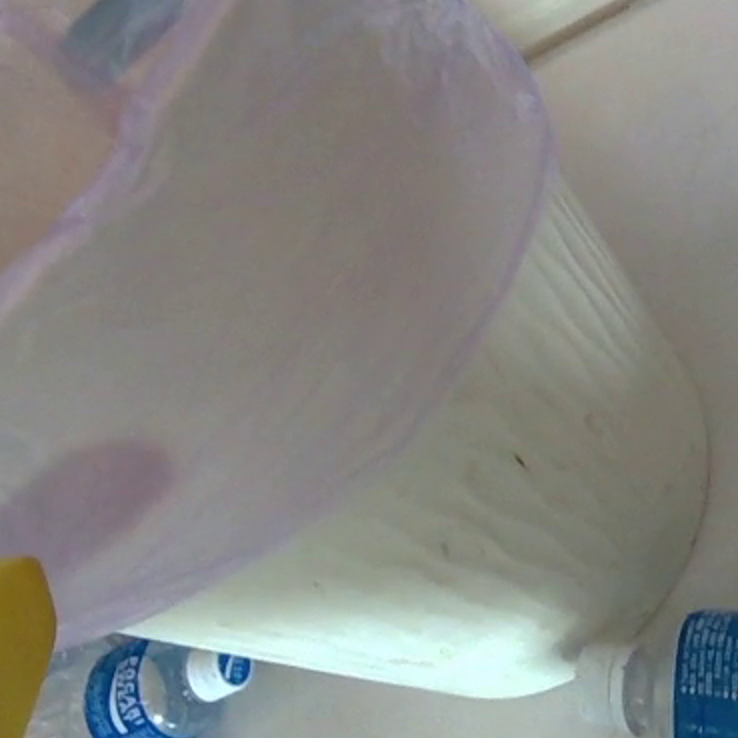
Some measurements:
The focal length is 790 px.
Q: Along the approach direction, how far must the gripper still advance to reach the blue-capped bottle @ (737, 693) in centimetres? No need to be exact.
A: 10
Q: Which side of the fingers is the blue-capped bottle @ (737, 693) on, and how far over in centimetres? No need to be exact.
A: 10 right
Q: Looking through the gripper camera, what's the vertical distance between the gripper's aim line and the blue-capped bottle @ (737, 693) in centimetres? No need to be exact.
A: 15 down
